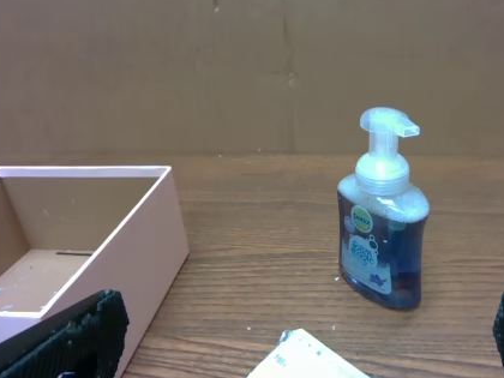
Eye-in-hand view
Which answer, left or right, is the true side of the gripper where the bottle at (382, 202) sits in the camera view? Return JSON.
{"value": "right"}
Is the pixel column number of the box at (46, 235) lower than that of the image's centre column? Return JSON.
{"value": "yes"}
Does hugging the left side of the frame give less or more clearance from the box at (46, 235) than hugging the right side? Return JSON.
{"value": "less"}
